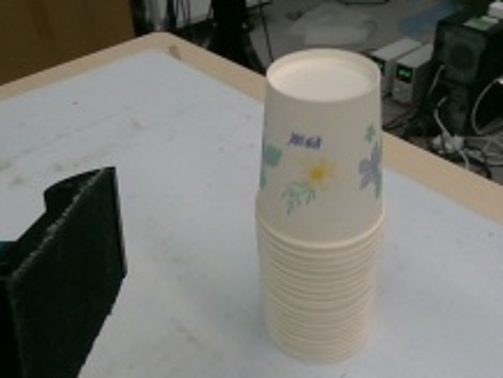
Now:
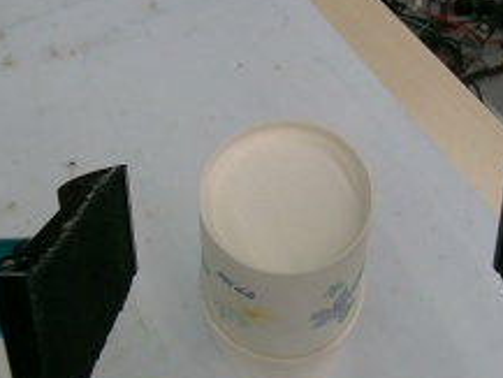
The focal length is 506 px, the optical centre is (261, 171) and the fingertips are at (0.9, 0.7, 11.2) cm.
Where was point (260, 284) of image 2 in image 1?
[322, 120]
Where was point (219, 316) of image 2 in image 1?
[286, 211]
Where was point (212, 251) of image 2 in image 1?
[279, 107]
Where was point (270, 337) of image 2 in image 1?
[333, 205]
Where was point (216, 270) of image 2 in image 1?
[288, 134]
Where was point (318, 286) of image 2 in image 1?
[361, 122]
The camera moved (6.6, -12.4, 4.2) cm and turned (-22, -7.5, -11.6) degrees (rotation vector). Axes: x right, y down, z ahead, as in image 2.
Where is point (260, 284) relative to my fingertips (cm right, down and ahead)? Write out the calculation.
In image 1: (322, 120)
Lens distortion: small
Corrected for the turn = (322, 120) rotated by (22, 7.5, 11.6) degrees = (435, -75)
Shift in y = -75 - 284 = -359 px
Pixels from centre = -75 - 171 = -246 px
Depth = (focal length · move down - pixels from centre · move ahead) / shift = (506 · (-12.4) - (-246) · 4.2) / (-359) = (-6274.4 - (-1033.2)) / (-359) = -5241.2 / (-359) = 14.6 cm
Right of the camera = (x - centre x) · depth / focal length = (260 - 261) · 14.6 / 506 = 0.0 cm
Down from the camera = (y - centre y) · depth / focal length = (284 - 171) · 14.6 / 506 = 3.3 cm
From the fingertips = (right, down, depth) - fingertips = (0.0, 3.3, 14.6) - (0.9, 0.7, 11.2) = (-0.9, 2.6, 3.4) cm
If I closed now, would that point be between the fingertips? no
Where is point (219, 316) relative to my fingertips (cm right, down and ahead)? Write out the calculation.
In image 1: (286, 211)
Lens distortion: small
Corrected for the turn = (286, 211) rotated by (22, 7.5, 11.6) degrees = (368, 24)
Shift in y = 24 - 316 = -292 px
Pixels from centre = 24 - 171 = -147 px
Depth = (focal length · move down - pixels from centre · move ahead) / shift = (506 · (-12.4) - (-147) · 4.2) / (-292) = (-6274.4 - (-617.4)) / (-292) = -5657 / (-292) = 19.4 cm
Right of the camera = (x - centre x) · depth / focal length = (219 - 261) · 19.4 / 506 = -1.6 cm
Down from the camera = (y - centre y) · depth / focal length = (316 - 171) · 19.4 / 506 = 5.6 cm
From the fingertips = (right, down, depth) - fingertips = (-1.6, 5.6, 19.4) - (0.9, 0.7, 11.2) = (-2.5, 4.9, 8.2) cm
If I closed now, would that point be between the fingertips? no
